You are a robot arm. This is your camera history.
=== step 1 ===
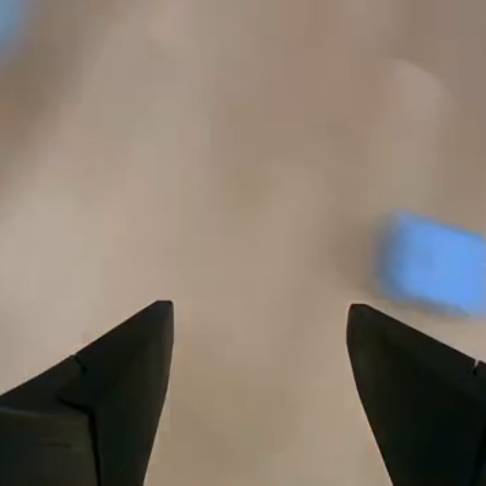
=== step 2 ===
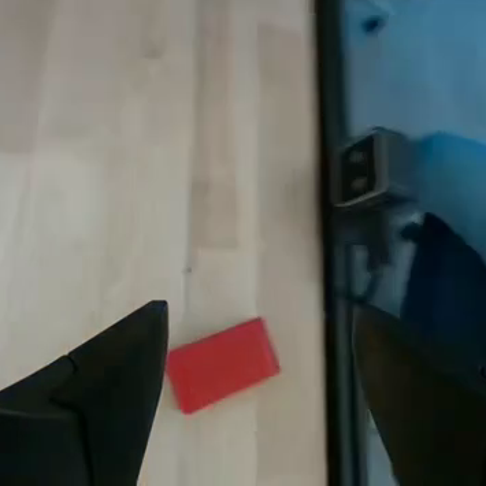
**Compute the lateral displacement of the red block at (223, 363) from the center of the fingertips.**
left 0.7 cm

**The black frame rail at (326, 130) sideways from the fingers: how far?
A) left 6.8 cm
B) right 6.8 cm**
B

